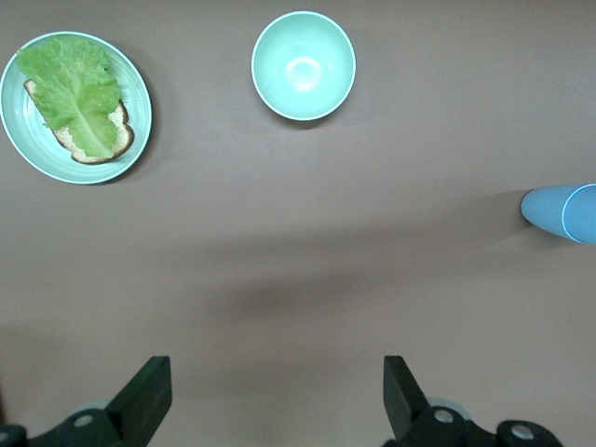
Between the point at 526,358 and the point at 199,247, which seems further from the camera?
the point at 526,358

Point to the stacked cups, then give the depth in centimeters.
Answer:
(563,212), 46.2 centimeters

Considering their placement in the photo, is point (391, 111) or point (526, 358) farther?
point (526, 358)

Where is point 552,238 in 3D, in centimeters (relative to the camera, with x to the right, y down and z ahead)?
(40.4, 1.8, 57.4)

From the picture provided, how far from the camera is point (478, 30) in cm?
51.4

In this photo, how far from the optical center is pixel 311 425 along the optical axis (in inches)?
24.12

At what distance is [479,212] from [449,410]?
1.702 feet

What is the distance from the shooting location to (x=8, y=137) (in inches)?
20.14

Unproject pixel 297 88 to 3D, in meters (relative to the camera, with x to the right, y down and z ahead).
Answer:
(-0.005, -0.198, 0.511)

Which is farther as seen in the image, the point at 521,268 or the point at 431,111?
the point at 521,268

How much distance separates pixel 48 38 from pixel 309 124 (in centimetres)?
36.1

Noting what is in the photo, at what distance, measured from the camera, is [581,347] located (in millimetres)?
611

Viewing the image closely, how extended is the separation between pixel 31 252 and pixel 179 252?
222 mm

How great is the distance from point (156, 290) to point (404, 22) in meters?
0.540

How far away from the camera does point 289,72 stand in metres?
0.505

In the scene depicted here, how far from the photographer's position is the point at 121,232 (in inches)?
21.33

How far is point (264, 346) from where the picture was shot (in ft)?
1.916

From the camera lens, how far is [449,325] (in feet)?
1.942
